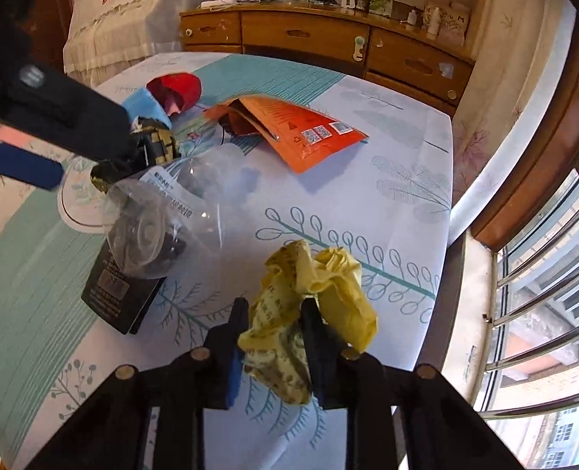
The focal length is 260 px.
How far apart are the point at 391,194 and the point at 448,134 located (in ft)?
0.579

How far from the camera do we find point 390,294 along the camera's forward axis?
0.483 feet

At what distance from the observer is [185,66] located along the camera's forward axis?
35.9 cm

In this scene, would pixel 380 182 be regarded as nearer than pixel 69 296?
No

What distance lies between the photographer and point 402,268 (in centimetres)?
15.7

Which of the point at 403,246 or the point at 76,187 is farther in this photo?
the point at 76,187

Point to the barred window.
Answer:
(543, 285)

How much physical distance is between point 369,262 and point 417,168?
12.2cm

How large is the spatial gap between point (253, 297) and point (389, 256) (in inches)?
3.66

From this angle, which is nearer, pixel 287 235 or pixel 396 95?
pixel 287 235

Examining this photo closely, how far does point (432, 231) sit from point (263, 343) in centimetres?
15.5

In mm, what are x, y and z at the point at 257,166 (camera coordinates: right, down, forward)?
(-26, -56, 203)

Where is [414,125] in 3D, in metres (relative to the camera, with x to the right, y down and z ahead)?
(0.156, -0.135, 0.265)

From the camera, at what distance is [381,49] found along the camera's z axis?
58.7 cm

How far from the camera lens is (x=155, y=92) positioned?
0.179 meters

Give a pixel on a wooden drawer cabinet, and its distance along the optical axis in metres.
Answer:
(315, 41), 0.664 metres

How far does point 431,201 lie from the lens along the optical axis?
19.4 centimetres

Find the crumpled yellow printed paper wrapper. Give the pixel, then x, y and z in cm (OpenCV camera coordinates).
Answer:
[280, 313], at (-0.4, 3.4, 10.6)

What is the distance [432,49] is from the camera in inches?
19.71

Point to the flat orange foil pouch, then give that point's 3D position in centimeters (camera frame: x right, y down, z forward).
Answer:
[299,132], at (0.8, -7.9, 18.6)

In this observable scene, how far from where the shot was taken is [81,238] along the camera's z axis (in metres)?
0.157
